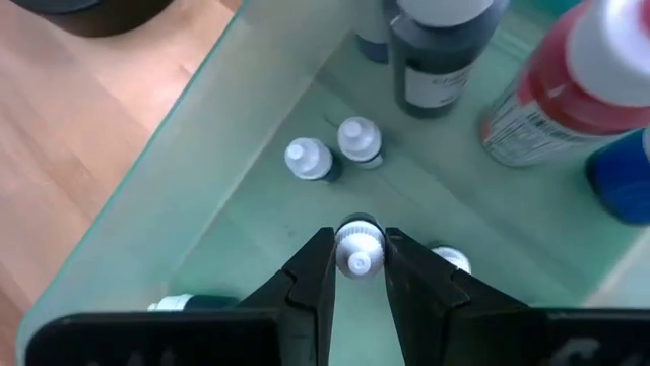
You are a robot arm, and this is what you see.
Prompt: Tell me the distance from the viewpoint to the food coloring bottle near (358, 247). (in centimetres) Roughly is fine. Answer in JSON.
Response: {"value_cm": 11}

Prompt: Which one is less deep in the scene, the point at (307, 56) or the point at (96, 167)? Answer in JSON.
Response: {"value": "point at (307, 56)"}

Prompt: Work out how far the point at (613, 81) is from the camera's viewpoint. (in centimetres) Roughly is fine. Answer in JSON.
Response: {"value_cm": 7}

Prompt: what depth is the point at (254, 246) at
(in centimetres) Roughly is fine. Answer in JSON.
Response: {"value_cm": 18}

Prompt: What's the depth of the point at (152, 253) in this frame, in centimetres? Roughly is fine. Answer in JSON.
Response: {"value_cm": 17}

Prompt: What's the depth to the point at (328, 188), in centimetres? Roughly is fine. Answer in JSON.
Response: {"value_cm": 17}

